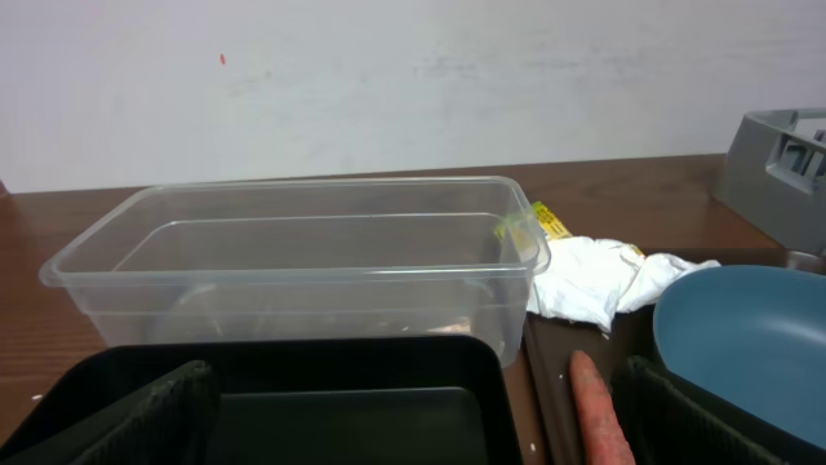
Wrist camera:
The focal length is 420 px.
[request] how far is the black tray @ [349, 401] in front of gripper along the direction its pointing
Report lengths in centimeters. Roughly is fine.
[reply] Approximately 13 centimeters.
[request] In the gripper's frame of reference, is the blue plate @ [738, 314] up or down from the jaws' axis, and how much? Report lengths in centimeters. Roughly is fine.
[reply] Down: 12 centimeters.
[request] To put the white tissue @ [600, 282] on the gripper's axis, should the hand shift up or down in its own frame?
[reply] Down.
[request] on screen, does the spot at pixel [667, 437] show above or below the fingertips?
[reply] Below.
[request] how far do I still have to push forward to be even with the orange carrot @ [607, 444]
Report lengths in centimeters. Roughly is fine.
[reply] Approximately 8 centimeters.
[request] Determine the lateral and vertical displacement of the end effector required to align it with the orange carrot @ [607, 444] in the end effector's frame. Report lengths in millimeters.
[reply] Right: 104 millimeters, down: 130 millimeters.
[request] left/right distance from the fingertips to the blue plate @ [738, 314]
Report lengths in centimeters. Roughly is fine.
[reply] Right: 24 centimeters.
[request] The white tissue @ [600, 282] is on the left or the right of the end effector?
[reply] Right.
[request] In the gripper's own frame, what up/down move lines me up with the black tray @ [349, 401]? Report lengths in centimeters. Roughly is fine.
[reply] Down: 15 centimeters.
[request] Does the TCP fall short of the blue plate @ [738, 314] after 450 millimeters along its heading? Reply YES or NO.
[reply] NO.
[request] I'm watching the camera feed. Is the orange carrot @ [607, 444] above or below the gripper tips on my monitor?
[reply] Below.
